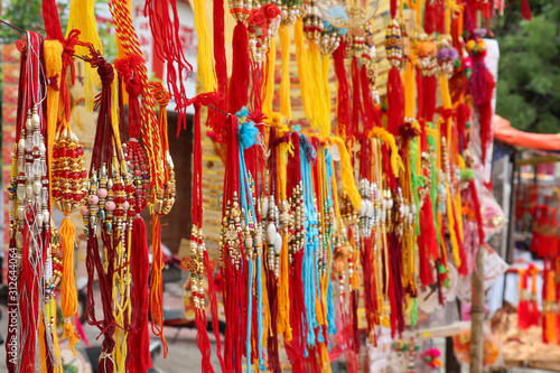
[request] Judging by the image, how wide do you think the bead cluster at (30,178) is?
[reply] roughly 4.2 centimetres
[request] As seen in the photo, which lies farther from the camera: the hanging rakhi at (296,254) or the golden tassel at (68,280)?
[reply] The farther one is the hanging rakhi.
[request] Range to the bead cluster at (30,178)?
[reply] About 98.2 centimetres.
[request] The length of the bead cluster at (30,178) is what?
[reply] 17.5 centimetres, roughly.
